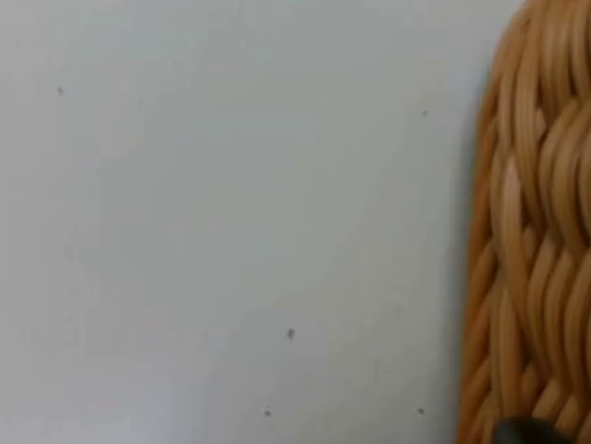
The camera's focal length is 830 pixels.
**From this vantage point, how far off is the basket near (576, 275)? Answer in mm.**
126 mm.

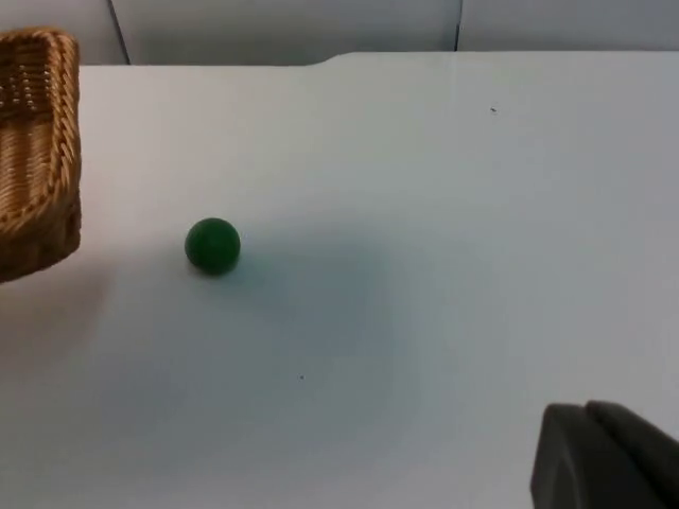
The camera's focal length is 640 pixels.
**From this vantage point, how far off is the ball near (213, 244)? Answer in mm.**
508 mm.

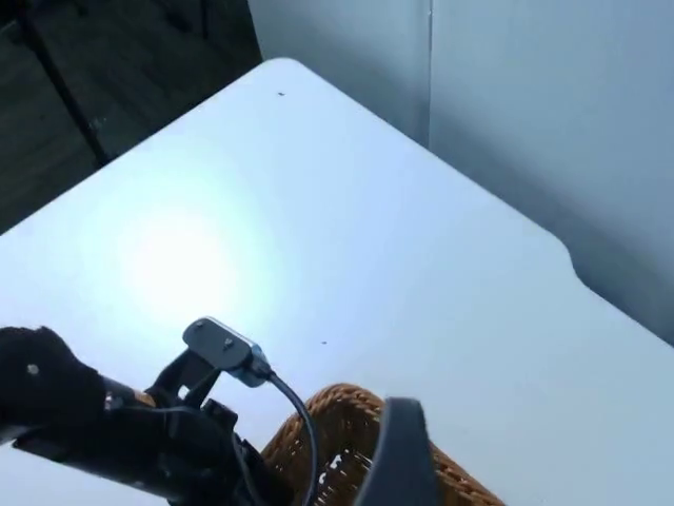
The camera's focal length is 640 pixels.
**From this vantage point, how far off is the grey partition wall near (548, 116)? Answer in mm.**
655 mm.

